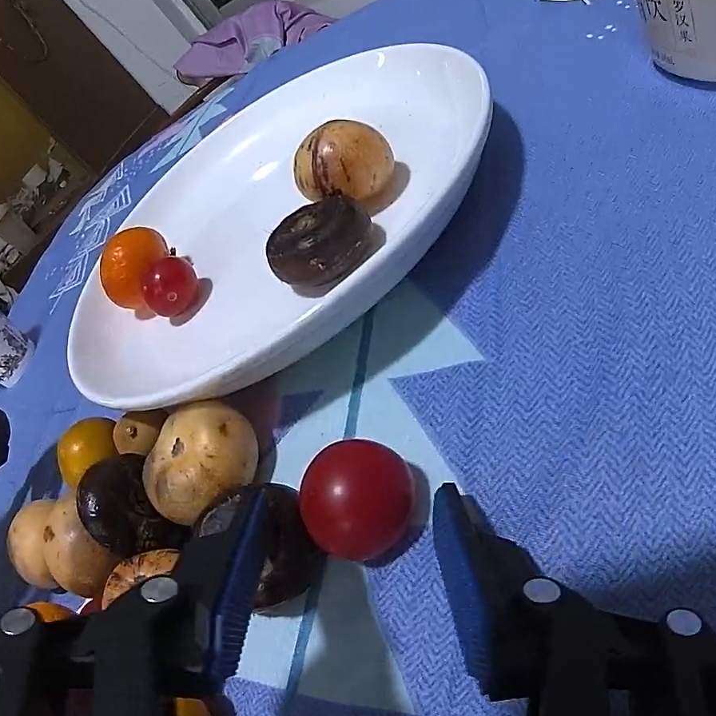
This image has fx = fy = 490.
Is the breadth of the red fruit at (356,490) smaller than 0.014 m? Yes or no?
no
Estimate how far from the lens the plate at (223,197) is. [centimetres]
Looks like 30.6 cm.
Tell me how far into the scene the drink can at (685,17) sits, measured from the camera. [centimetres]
Maybe 13.1 cm.
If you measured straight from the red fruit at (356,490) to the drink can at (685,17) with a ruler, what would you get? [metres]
Best guess: 0.229 m.
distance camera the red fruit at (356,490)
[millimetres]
The depth is 117 mm.
